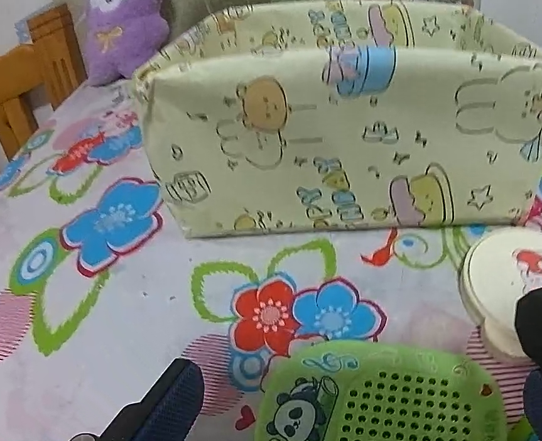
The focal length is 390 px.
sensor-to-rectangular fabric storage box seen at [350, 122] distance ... 0.155 m.
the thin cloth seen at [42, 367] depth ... 0.169 m.
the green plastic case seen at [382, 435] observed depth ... 0.115 m.
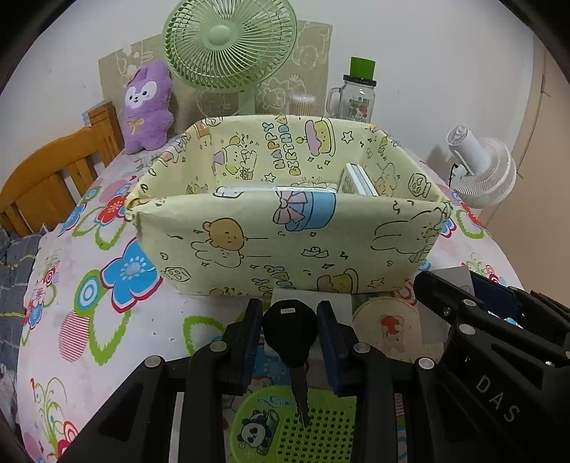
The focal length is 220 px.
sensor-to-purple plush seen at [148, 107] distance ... 0.318 m.
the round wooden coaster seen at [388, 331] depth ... 0.144 m.
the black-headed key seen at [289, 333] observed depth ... 0.110 m.
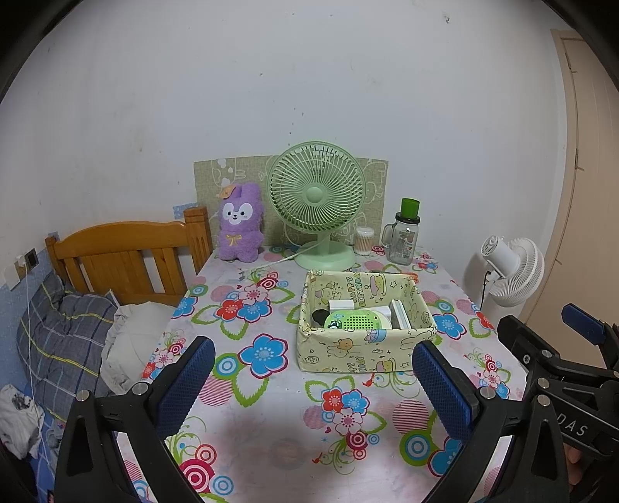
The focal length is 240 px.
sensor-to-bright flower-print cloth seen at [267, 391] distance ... 0.314 m.
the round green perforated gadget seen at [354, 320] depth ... 0.366 m.
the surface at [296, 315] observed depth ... 0.469 m.
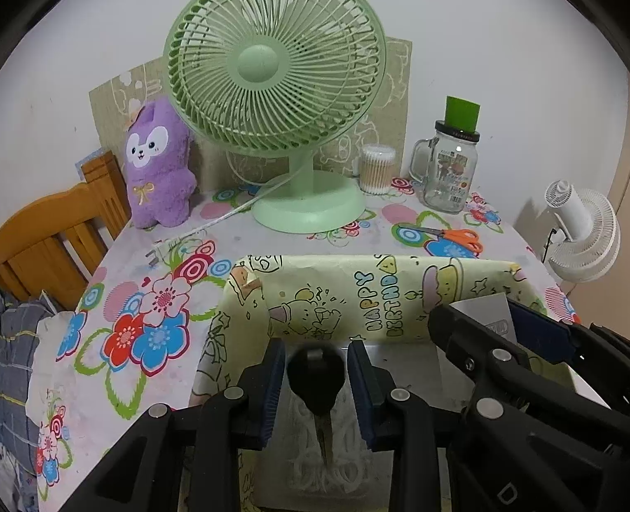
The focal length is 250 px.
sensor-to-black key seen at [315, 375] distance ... 0.108 m.
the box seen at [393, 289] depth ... 0.152 m.
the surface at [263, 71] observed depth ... 0.165 m.
